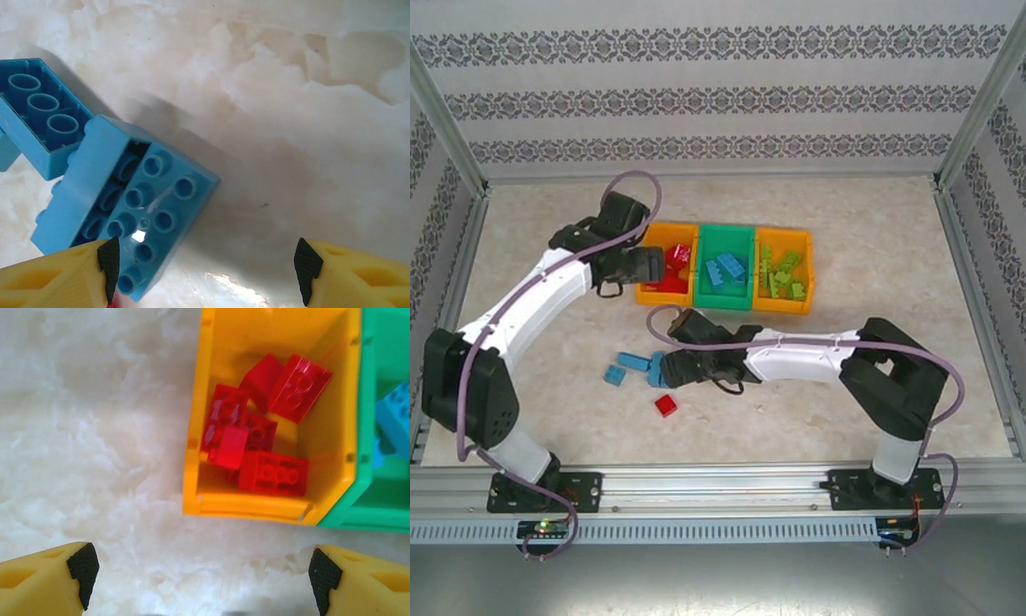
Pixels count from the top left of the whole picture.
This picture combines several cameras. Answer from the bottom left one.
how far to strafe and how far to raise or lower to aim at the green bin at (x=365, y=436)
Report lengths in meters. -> You'd go 0.117 meters right and 0.011 meters up.
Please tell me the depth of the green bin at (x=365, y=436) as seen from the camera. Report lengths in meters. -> It's 0.179 meters away.
